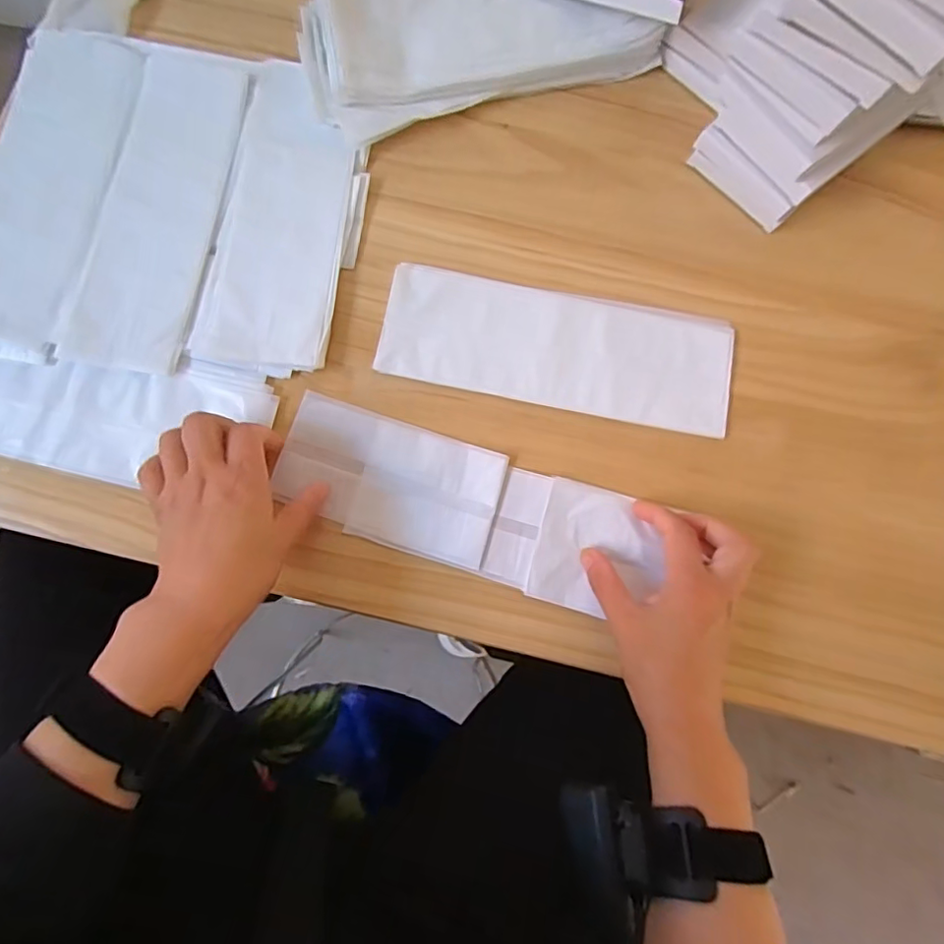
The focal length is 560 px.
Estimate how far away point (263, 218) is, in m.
0.409
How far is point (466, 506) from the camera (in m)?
0.380
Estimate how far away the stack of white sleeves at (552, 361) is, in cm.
40.4
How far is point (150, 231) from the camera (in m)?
0.412
